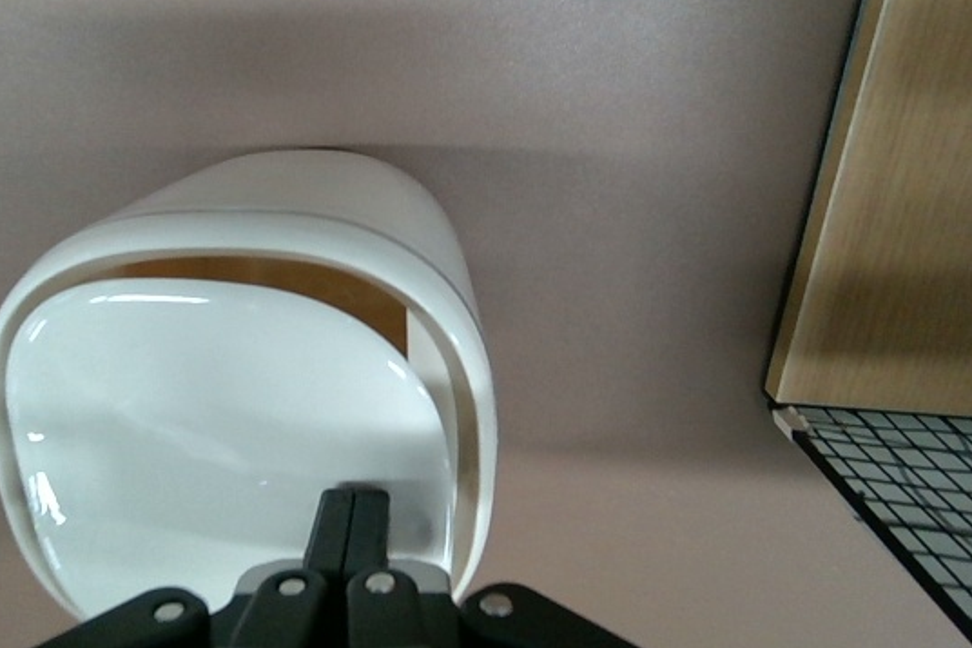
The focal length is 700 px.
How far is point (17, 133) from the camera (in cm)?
28.7
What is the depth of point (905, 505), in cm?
24.4
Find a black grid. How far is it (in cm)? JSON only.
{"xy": [902, 469], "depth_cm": 26.6}
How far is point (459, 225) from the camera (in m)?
0.292
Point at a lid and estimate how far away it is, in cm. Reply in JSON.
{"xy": [185, 414], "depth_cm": 15.7}
